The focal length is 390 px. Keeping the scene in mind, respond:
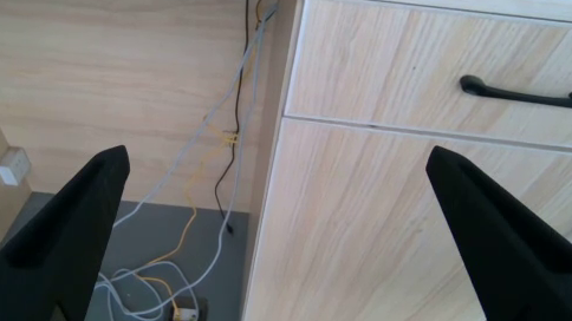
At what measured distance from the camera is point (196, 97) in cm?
95.0

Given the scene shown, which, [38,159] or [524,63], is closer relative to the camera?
[524,63]

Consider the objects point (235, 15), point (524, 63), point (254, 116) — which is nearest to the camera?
point (524, 63)

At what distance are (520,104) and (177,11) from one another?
65.8cm

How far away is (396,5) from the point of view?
318 mm

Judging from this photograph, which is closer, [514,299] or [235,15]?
[514,299]

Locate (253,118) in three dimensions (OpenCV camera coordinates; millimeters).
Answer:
(-82, -103, 992)

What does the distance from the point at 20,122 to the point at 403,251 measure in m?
1.013

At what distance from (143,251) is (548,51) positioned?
1.048 metres

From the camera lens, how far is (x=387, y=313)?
700mm

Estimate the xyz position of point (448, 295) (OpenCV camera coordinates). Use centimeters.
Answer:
(25.9, 21.8, 64.8)

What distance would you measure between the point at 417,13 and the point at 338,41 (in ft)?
0.207

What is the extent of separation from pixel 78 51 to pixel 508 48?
0.850m

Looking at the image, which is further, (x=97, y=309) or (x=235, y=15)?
(x=97, y=309)

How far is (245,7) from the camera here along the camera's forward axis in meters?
0.797

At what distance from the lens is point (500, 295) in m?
0.093

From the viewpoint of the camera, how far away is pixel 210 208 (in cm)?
123.5

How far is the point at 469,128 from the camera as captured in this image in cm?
40.1

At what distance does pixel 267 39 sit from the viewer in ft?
2.746

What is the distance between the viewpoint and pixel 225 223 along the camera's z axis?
1.178 m

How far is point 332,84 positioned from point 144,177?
3.014 feet

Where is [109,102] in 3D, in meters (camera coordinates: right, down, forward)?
(-0.443, -0.146, 0.962)

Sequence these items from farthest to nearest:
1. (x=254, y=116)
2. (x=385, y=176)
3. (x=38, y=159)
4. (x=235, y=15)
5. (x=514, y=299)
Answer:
(x=38, y=159) > (x=254, y=116) > (x=235, y=15) > (x=385, y=176) > (x=514, y=299)
